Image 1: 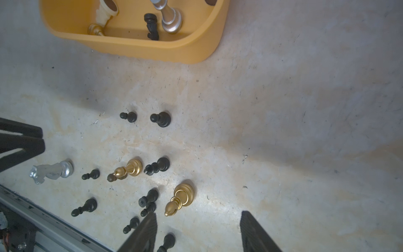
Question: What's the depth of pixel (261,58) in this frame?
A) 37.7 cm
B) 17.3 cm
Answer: B) 17.3 cm

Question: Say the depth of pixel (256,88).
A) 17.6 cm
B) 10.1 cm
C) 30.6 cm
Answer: A) 17.6 cm

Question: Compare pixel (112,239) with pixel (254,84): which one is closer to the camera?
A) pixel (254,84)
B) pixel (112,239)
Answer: A) pixel (254,84)

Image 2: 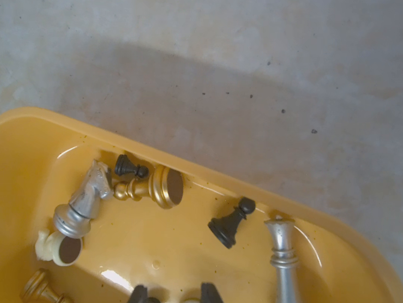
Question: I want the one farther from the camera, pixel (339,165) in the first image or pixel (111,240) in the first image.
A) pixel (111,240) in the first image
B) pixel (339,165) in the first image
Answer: A) pixel (111,240) in the first image

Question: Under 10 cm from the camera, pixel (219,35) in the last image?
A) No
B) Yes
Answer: A) No

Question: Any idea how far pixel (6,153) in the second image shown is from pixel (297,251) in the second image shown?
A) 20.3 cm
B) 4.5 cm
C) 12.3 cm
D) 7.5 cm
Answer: A) 20.3 cm

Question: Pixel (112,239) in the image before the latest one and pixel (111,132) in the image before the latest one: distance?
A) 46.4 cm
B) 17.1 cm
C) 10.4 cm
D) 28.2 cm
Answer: B) 17.1 cm

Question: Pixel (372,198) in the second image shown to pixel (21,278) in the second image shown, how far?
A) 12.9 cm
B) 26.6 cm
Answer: B) 26.6 cm

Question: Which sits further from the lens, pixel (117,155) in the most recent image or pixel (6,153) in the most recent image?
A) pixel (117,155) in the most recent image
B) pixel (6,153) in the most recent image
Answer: A) pixel (117,155) in the most recent image

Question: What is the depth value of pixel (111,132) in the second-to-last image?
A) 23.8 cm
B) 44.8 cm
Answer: A) 23.8 cm

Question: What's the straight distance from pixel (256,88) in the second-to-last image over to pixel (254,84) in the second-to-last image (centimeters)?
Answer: 0.6 cm

